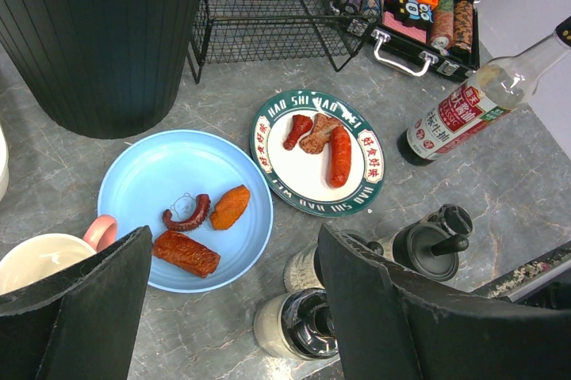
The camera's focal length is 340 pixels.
How far sideways must you move the gripper to be aligned with the green-rimmed plate at pixel (303,174)? Reply in plain English. -> Approximately 0.089 meters to the right.
Looking at the image, how far left or right of the fingertips is the pink handle at pixel (101,230)? Reply in plain English. -> I'd say 0.119 meters to the left.
Forward gap along the gripper's pointing direction between gripper tips and the green-rimmed plate at pixel (303,174)? Reply in plain English. -> About 0.237 meters along the axis.
Is the blue plate at pixel (185,207) to your left, gripper-wise? Return a boolean. -> True
